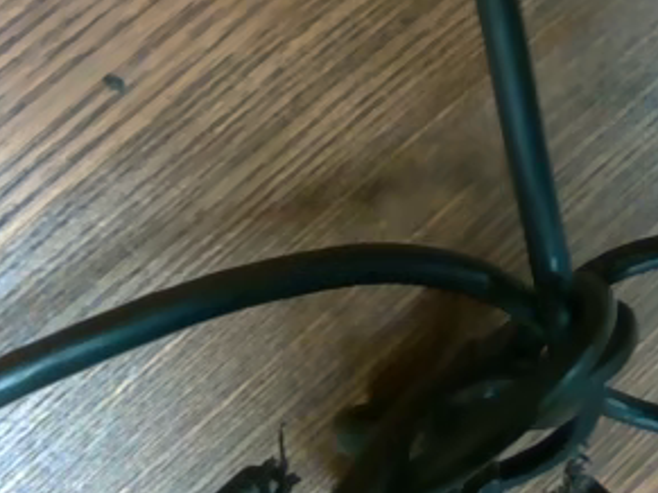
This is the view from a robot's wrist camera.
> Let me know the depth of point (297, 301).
5.5 in
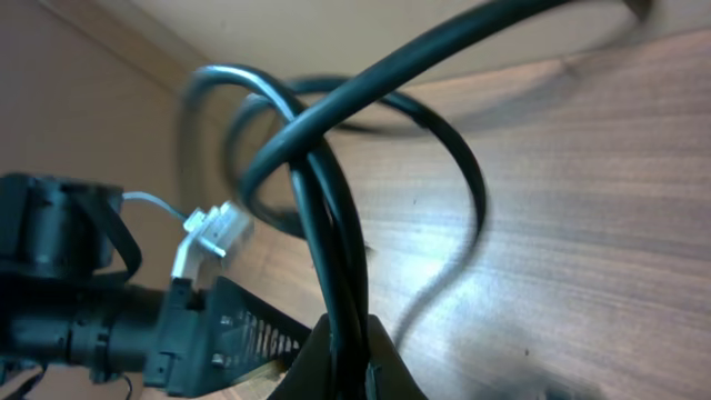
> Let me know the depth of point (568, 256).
13.2 in
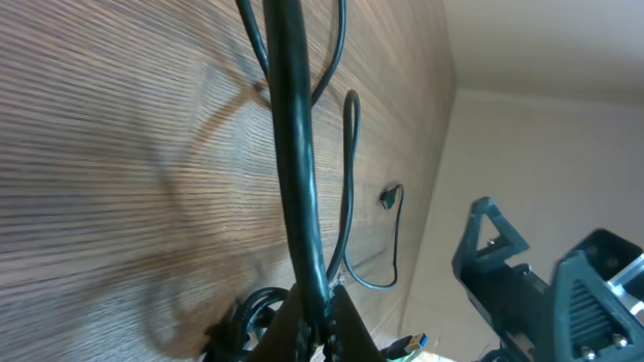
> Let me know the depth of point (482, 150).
37.8 in
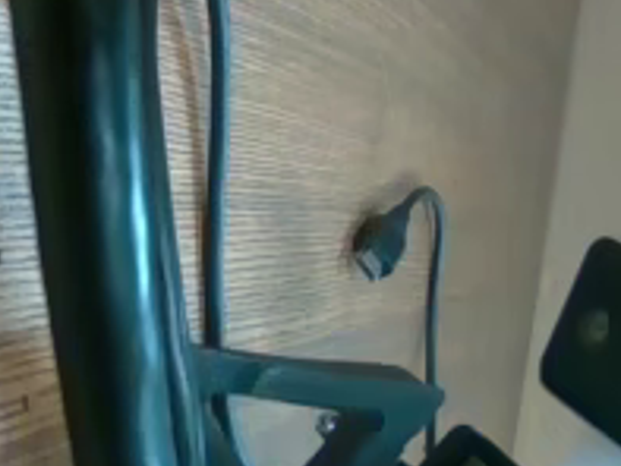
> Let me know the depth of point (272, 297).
14.2 in
